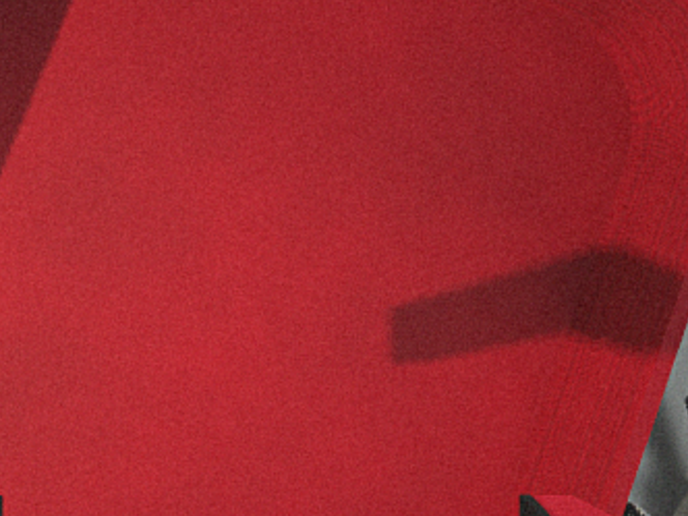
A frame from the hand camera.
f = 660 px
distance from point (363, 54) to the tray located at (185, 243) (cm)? 7.5 cm.
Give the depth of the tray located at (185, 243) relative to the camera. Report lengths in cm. 18.0 cm.
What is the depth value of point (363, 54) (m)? 0.191 m.
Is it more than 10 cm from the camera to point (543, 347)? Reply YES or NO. YES.
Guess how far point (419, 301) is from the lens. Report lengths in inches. 8.0 in.
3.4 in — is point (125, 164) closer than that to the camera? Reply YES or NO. NO.
